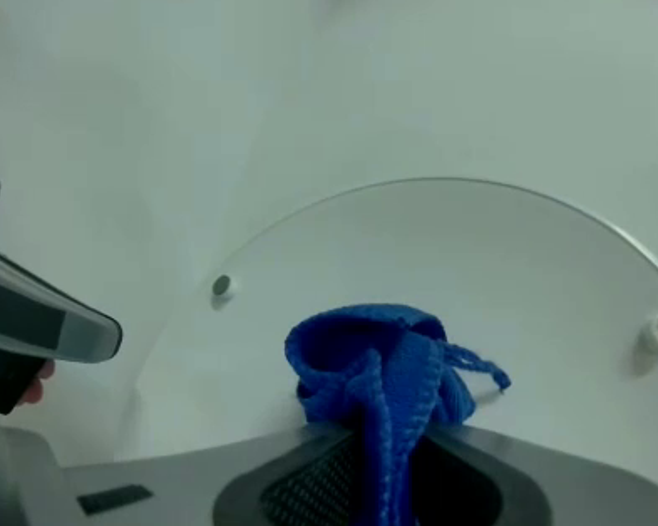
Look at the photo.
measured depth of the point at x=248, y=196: 64.6 centimetres
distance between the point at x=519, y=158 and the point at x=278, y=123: 60.4 centimetres
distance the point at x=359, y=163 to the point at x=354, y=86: 25.4 centimetres
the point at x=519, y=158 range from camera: 33.3 centimetres
